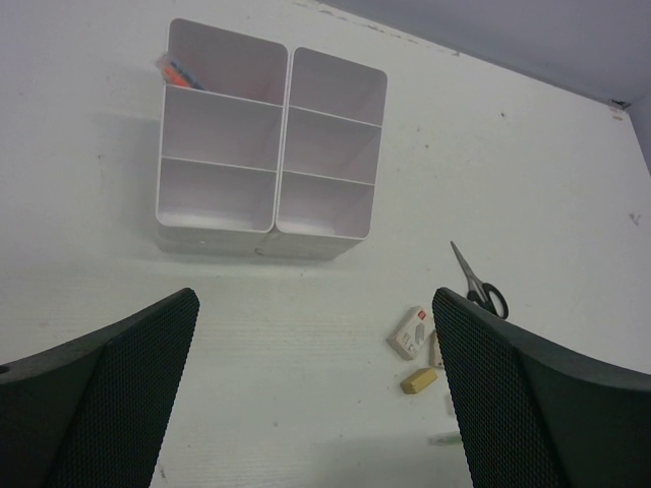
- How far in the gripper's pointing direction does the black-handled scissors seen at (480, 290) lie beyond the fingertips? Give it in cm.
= 20.9
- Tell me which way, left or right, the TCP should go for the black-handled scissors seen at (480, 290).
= right
